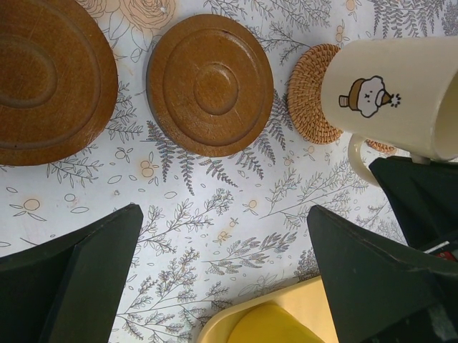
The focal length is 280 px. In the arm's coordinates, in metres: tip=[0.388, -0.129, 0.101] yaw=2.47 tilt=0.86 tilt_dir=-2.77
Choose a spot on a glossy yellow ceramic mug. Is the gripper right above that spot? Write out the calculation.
Glossy yellow ceramic mug: pixel (390, 89)
Where the gripper would land: (169, 182)
Gap right in the image: about 0.120 m
Gap up in the image: about 0.070 m
Image right, in the arm's axes = (cos(yaw), sin(yaw)) = (cos(2.47), sin(2.47)) = (-0.783, 0.622)
Image up, in the arm's axes = (-sin(yaw), cos(yaw)) = (-0.622, -0.783)
Move = gap right * image right + gap up * image up = 0.120 * (-0.783, 0.622) + 0.070 * (-0.622, -0.783) = (-0.138, 0.020) m
Target = tip + move = (0.388, -0.129) + (-0.138, 0.020) = (0.250, -0.109) m
Distance to move = sqrt((-0.138)^2 + 0.020^2) = 0.139 m
Lined up (within 0.02 m)? 0.139 >= 0.02, so no
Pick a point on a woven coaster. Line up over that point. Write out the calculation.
Woven coaster: pixel (310, 123)
Where the gripper would land: (169, 182)
Gap right in the image: about 0.145 m
Gap up in the image: about 0.049 m
Image right, in the arm's axes = (cos(yaw), sin(yaw)) = (cos(2.47), sin(2.47)) = (-0.783, 0.622)
Image up, in the arm's axes = (-sin(yaw), cos(yaw)) = (-0.622, -0.783)
Move = gap right * image right + gap up * image up = 0.145 * (-0.783, 0.622) + 0.049 * (-0.622, -0.783) = (-0.144, 0.052) m
Target = tip + move = (0.388, -0.129) + (-0.144, 0.052) = (0.244, -0.077) m
Distance to move = sqrt((-0.144)^2 + 0.052^2) = 0.153 m
Already lined up (within 0.02 m)? 0.153 >= 0.02, so no
